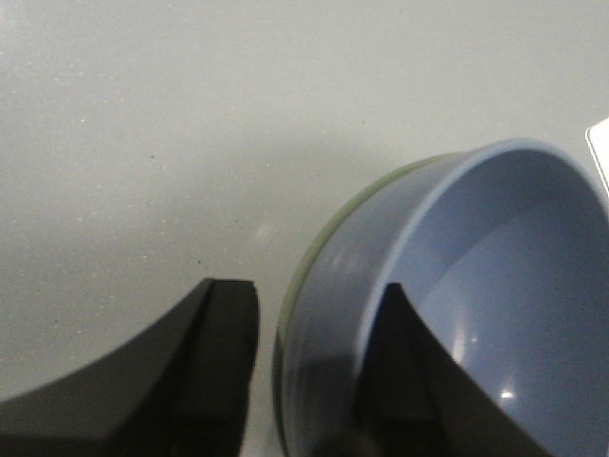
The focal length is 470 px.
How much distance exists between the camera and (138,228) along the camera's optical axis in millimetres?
181

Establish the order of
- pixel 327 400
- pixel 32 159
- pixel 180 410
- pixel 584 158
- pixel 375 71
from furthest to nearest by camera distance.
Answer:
pixel 584 158 → pixel 375 71 → pixel 32 159 → pixel 327 400 → pixel 180 410

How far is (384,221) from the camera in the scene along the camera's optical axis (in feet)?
0.48

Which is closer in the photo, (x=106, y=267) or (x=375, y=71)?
(x=106, y=267)

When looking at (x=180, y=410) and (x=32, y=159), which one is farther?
(x=32, y=159)

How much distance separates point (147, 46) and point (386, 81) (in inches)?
3.96

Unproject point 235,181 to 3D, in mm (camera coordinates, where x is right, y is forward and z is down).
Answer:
(-28, 189, -11)

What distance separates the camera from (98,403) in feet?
0.21

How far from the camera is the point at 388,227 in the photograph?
13.8cm

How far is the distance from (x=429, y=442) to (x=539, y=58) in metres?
0.21

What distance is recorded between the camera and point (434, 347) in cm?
8.9

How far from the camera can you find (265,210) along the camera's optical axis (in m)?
0.19

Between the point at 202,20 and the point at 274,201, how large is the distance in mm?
78

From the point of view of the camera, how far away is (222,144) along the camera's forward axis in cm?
18.9

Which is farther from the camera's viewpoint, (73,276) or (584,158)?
(584,158)

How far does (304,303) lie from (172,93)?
10.3 cm

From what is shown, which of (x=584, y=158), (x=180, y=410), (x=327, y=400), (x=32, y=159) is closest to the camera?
(x=180, y=410)

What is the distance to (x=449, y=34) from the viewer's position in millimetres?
216

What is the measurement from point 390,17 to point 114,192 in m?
0.14

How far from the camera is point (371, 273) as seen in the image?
4.73 inches

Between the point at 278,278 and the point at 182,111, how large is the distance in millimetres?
77

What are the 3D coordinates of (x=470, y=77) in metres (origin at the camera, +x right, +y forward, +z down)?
(0.077, 0.218, -0.060)

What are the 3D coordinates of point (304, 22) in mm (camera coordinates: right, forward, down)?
(0, 199, -79)
